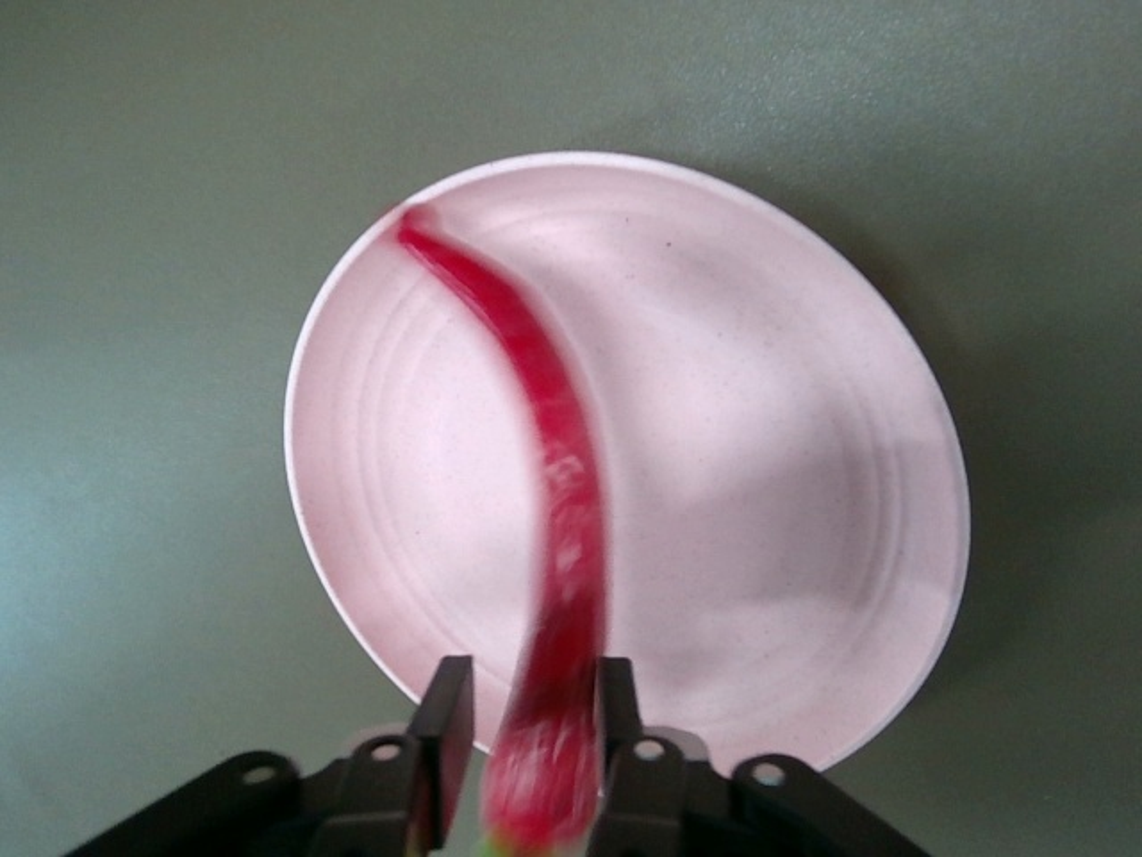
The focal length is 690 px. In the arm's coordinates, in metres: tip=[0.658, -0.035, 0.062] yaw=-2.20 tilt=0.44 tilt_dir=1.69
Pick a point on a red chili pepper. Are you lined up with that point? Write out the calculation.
Red chili pepper: pixel (541, 775)
Going straight down, the gripper lands at: (533, 697)
Offset right in the picture ≈ 0.009 m
Offset up in the picture ≈ -0.004 m
Picture right, in the arm's axes = (cos(yaw), sin(yaw)) = (cos(-2.20), sin(-2.20)) = (-0.589, -0.808)
Picture up, in the arm's axes = (-sin(yaw), cos(yaw)) = (0.808, -0.589)
Move = offset right × picture right + offset up × picture up = 0.009 × (-0.589, -0.808) + (-0.004) × (0.808, -0.589) = (-0.009, -0.005) m
Target = tip + move = (0.658, -0.035) + (-0.009, -0.005) = (0.649, -0.040) m
Length of the move = √((-0.009)² + (-0.005)²) = 0.010 m
Lined up (within 0.02 m)? 0.010 < 0.02, so yes
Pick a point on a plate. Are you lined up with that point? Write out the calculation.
Plate: pixel (775, 432)
Going straight down, the gripper lands at: (533, 697)
Offset right in the picture ≈ 0.048 m
Offset up in the picture ≈ 0.051 m
Picture right, in the arm's axes = (cos(yaw), sin(yaw)) = (cos(-2.20), sin(-2.20)) = (-0.589, -0.808)
Picture up, in the arm's axes = (-sin(yaw), cos(yaw)) = (0.808, -0.589)
Move = offset right × picture right + offset up × picture up = 0.048 × (-0.589, -0.808) + 0.051 × (0.808, -0.589) = (0.013, -0.069) m
Target = tip + move = (0.658, -0.035) + (0.013, -0.069) = (0.671, -0.104) m
Length of the move = √(0.013² + (-0.069)²) = 0.070 m
Lined up (within 0.02 m)? 0.070 ≥ 0.02, so no
